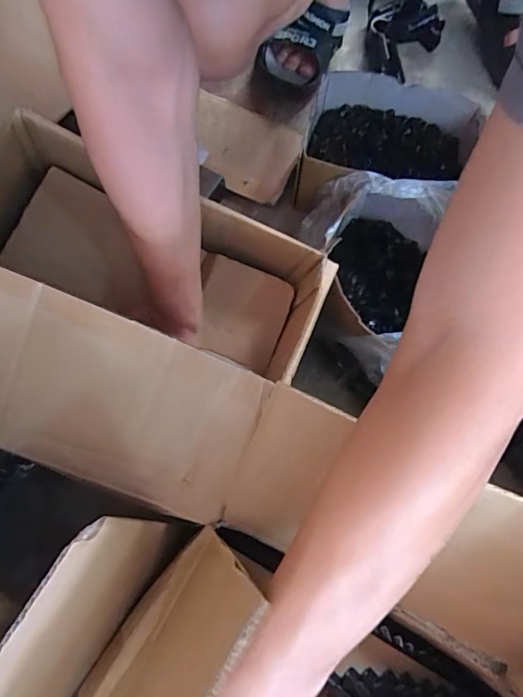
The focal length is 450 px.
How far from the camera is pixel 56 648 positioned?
289mm

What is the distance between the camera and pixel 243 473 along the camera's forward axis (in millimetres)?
352

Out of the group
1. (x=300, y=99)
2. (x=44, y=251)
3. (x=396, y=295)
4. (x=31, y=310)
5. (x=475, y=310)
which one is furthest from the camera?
(x=300, y=99)

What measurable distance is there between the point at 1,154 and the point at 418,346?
16.00 inches

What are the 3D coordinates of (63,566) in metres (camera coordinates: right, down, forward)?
(-0.113, 0.124, 0.252)

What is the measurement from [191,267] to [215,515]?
218mm

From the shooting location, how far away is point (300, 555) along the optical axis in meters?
0.244

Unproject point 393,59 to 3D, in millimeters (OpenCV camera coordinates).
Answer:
(194, -425, 666)

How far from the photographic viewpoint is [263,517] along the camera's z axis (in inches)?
14.23

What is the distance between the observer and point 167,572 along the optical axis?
36.9 centimetres

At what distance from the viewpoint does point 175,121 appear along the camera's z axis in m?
0.315

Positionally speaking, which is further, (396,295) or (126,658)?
(396,295)

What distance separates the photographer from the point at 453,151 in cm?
60.8

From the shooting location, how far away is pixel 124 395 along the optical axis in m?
0.347

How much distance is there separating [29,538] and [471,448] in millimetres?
495

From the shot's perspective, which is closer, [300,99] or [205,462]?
[205,462]

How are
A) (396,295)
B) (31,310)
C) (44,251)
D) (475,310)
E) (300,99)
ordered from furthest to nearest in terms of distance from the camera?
(300,99)
(396,295)
(44,251)
(31,310)
(475,310)

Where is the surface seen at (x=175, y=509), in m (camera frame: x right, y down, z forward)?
(-0.071, 0.133, 0.368)

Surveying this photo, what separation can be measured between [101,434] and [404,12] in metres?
0.744

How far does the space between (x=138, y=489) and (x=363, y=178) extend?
1.303 ft

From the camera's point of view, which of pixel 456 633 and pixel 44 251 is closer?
pixel 456 633

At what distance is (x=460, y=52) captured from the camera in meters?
0.709

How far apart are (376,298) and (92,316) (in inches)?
14.22
